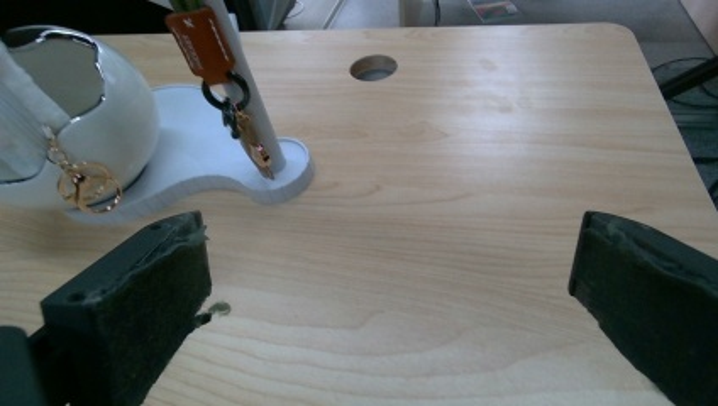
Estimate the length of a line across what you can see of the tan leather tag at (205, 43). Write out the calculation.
Actual span ≈ 2.3 cm
Edges: (185, 54), (223, 35)
Span in the image = sqrt((223 - 185)^2 + (54 - 35)^2) = 42 px
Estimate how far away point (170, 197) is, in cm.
29.2
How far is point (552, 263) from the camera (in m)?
0.222
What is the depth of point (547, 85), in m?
0.328
